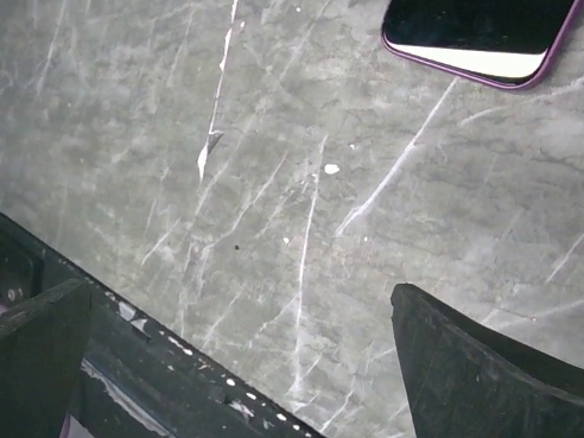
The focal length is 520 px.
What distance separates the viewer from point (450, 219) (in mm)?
223

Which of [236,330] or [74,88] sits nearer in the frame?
[236,330]

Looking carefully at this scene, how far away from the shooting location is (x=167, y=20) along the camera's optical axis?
31.2cm

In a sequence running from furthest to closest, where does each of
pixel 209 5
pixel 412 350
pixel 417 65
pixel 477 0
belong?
pixel 209 5, pixel 417 65, pixel 477 0, pixel 412 350

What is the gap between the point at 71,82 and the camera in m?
0.375

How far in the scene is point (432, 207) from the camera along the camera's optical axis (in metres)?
0.227

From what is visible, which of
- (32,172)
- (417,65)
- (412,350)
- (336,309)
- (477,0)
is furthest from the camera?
(32,172)

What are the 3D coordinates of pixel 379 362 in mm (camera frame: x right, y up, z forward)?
(41, -68, 247)

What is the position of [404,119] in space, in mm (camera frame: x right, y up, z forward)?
(49, 44, 232)

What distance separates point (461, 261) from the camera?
0.728 feet

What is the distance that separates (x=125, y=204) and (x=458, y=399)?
0.961 ft

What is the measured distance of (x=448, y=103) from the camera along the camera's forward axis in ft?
0.724

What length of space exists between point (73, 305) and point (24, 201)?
1.138ft

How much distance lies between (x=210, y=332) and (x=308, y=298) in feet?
0.251

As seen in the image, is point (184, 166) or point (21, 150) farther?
point (21, 150)

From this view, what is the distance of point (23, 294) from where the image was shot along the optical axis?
42.0cm

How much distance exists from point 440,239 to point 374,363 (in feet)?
0.227

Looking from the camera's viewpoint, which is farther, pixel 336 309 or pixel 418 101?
pixel 336 309

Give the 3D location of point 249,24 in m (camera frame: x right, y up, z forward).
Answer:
(-0.023, 0.104, 0.276)

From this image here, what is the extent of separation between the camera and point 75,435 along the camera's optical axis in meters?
0.401

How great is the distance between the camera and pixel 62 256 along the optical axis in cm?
40.3

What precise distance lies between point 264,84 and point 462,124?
0.107 metres

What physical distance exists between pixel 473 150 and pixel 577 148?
0.037 meters
